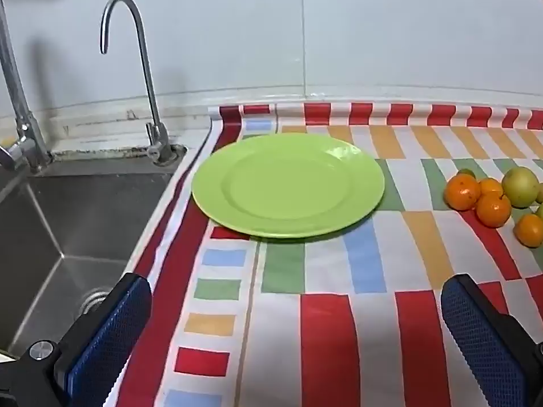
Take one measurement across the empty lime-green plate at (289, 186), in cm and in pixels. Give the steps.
True size ≈ 21.8 cm
Edges: (191, 186), (385, 186)
Apparent size = 385 − 191 = 194 px
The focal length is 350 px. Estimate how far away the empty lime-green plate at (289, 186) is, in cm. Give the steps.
Depth = focal length × true size / apparent size = 350 × 21.8 / 194 = 39.3 cm
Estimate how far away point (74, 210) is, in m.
0.535
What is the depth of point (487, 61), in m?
0.514
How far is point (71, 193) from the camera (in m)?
0.516
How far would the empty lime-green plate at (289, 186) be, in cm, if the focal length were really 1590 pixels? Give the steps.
Depth = focal length × true size / apparent size = 1590 × 21.8 / 194 = 178.7 cm
